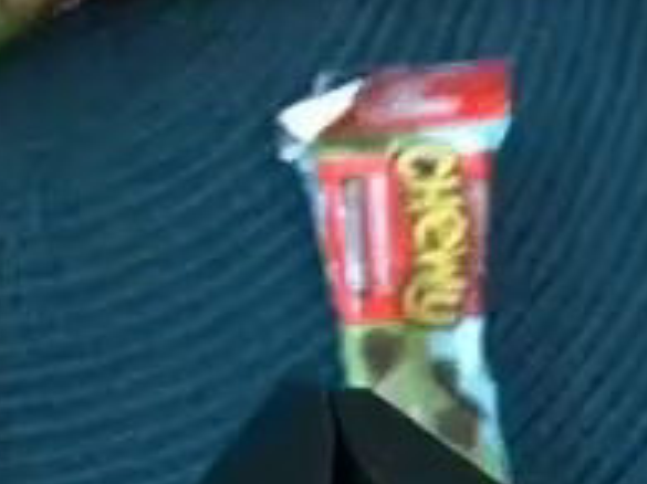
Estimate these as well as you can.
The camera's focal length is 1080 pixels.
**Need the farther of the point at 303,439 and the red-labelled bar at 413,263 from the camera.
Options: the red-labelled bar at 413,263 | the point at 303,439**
the red-labelled bar at 413,263

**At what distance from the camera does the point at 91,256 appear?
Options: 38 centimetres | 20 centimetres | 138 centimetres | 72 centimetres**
20 centimetres

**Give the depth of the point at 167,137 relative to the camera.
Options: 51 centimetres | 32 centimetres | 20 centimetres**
20 centimetres

